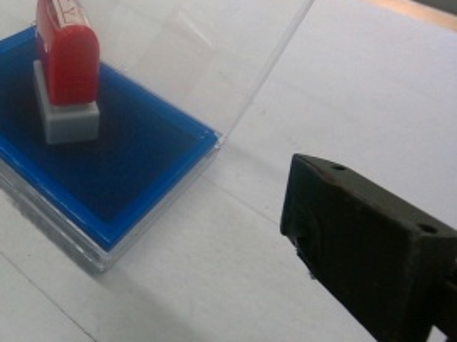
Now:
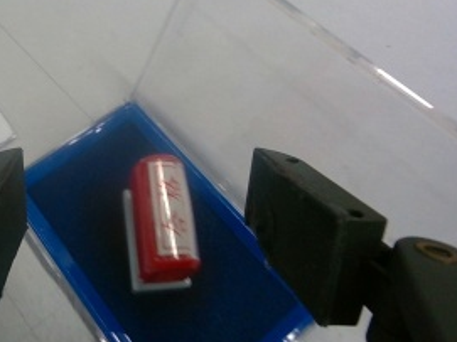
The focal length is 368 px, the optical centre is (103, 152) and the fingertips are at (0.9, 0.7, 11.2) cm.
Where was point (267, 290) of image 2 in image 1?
[168, 133]
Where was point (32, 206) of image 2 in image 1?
out of view
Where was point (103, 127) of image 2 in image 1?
[9, 41]
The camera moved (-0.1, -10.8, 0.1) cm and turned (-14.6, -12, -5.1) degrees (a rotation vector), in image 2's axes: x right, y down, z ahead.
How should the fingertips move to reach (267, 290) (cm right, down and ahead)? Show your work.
In image 1: (168, 133)
Lens distortion: small
Corrected for the turn = (168, 133) rotated by (14.6, 12, 5.1) degrees = (264, 41)
Disparity in y = 41 - 290 = -249 px
Pixels from centre = 41 - 152 = -111 px
Depth = (focal length · move down - pixels from centre · move ahead) / disparity = (368 · (-10.8) - (-111) · 0.1) / (-249) = (-3974.4 - (-11.1)) / (-249) = -3963.3 / (-249) = 15.9 cm
Right of the camera = (x - centre x) · depth / focal length = (267 - 103) · 15.9 / 368 = 7.1 cm
Down from the camera = (y - centre y) · depth / focal length = (290 - 152) · 15.9 / 368 = 6.0 cm
From the fingertips = (right, down, depth) - fingertips = (7.1, 6.0, 15.9) - (0.9, 0.7, 11.2) = (6.2, 5.3, 4.7) cm
Would the fingertips close on that exact spot? no
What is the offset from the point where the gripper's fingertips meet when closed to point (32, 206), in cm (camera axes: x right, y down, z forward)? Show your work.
In image 1: out of view, so can't triangulate
Estimated depth ≈ 17.7 cm
Right of the camera = (x - centre x) · depth / focal length = (32 - 103) · 17.7 / 368 = -3.4 cm
Down from the camera = (y - centre y) · depth / focal length = (206 - 152) · 17.7 / 368 = 2.6 cm
From the fingertips = (right, down, depth) - fingertips = (-3.4, 2.6, 17.7) - (0.9, 0.7, 11.2) = (-4.3, 1.9, 6.5) cm
Would the fingertips close on that exact spot? no
